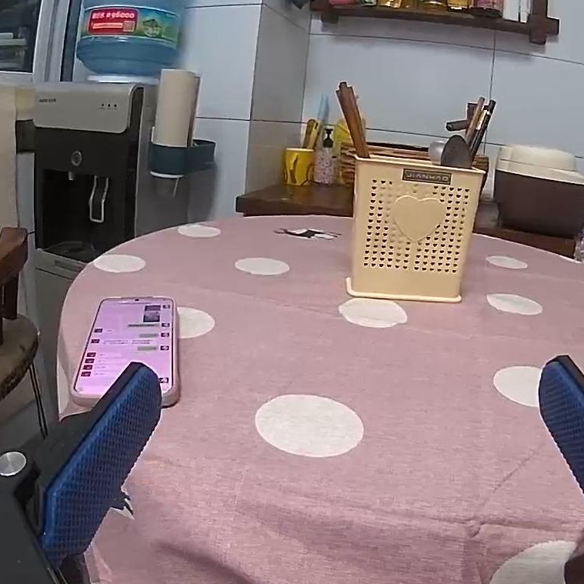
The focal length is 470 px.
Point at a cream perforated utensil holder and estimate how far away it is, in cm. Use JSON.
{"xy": [415, 210], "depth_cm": 50.6}
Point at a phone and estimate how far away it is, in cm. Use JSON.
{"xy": [132, 328], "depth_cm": 35.6}
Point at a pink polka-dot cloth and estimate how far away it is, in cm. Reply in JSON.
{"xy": [355, 519], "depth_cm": 20.8}
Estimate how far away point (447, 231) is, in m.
0.52
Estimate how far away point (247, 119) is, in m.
1.13
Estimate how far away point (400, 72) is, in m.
1.43
